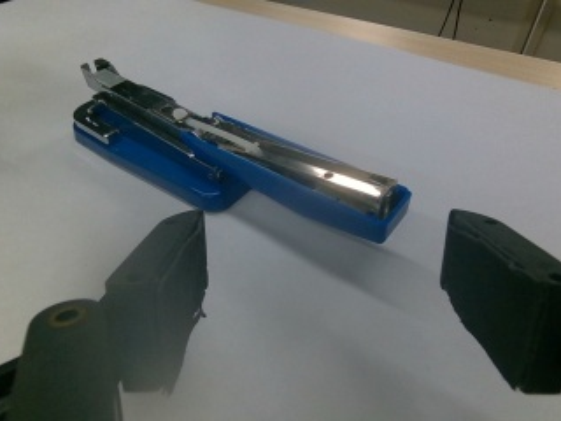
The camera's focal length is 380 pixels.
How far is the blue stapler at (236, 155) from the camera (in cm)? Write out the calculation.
Physical size ≈ 4.6 cm
Edges: (214, 210), (249, 124)
Size in pixels = √((249 − 214)² + (210 − 124)²) = 93 px
Distance = focal length × physical size / size in pixels = 380 × 4.6 / 93 = 18.8 cm
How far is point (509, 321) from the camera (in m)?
0.07
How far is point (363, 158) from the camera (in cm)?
22.2
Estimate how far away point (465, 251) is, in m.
0.08
